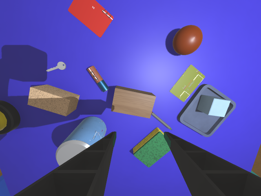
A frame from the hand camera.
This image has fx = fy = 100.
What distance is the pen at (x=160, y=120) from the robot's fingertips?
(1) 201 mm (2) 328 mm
(1) 201 mm
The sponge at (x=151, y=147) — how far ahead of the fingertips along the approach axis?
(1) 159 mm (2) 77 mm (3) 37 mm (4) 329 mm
(1) 159 mm
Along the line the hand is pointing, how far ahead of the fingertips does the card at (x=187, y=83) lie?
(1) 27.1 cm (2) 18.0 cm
(2) 18.0 cm
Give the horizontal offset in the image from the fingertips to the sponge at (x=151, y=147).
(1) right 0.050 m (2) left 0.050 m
(1) right 0.050 m
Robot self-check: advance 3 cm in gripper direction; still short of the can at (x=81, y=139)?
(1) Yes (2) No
(1) Yes
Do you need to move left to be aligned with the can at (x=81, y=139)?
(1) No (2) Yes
(2) Yes
